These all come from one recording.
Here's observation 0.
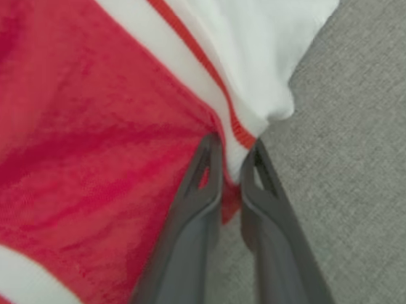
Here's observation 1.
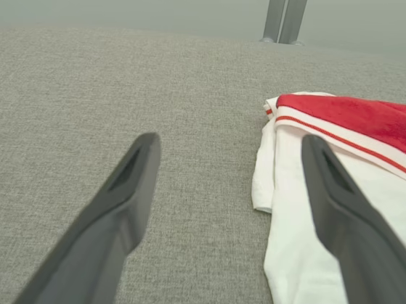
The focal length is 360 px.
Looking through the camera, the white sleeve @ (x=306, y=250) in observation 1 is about 20 cm away.
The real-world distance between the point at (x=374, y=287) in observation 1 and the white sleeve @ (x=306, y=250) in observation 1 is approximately 14 cm.
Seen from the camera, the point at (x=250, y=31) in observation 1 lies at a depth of 73 cm.
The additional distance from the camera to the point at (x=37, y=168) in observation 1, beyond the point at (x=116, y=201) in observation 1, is 16 cm.
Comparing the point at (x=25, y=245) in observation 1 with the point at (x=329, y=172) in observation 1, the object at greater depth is the point at (x=25, y=245) in observation 1.
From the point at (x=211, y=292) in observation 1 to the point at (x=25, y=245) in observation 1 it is 10 cm.
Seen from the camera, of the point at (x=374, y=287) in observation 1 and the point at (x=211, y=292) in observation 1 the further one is the point at (x=211, y=292) in observation 1.
